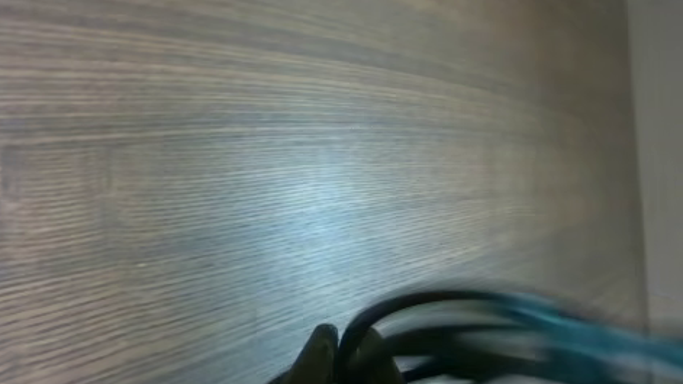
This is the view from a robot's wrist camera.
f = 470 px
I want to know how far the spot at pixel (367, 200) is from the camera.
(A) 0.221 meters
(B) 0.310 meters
B
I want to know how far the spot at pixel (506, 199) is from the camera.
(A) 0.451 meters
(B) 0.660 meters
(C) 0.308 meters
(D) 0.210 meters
A
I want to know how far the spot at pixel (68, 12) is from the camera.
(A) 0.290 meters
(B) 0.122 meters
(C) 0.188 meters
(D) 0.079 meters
C
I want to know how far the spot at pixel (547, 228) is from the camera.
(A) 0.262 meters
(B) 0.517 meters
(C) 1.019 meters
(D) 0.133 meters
B
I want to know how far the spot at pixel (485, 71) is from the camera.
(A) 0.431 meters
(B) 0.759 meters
A
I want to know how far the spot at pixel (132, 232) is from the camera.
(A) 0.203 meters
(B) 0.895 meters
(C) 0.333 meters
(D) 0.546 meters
A
